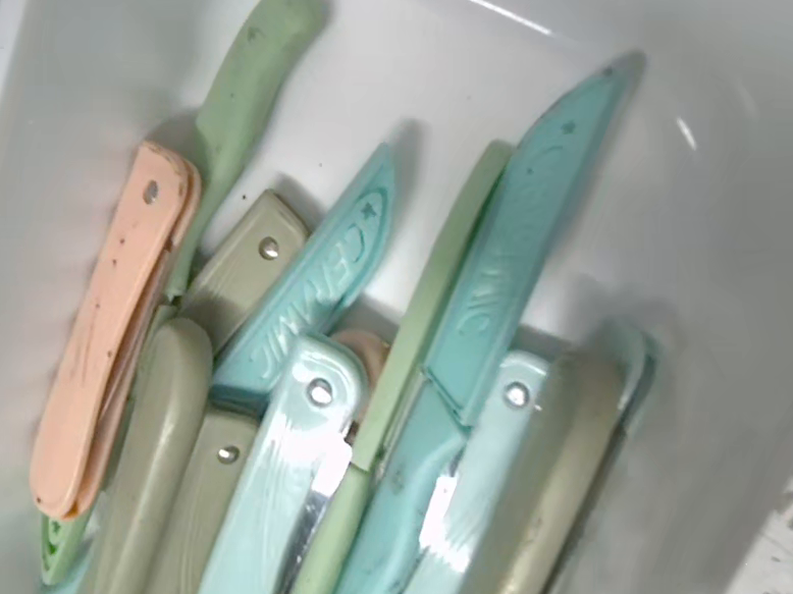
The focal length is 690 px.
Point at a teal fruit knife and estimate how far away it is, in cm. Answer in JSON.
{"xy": [548, 171], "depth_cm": 16.6}
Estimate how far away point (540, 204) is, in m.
0.167
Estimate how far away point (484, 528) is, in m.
0.181
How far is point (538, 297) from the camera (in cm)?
17.7
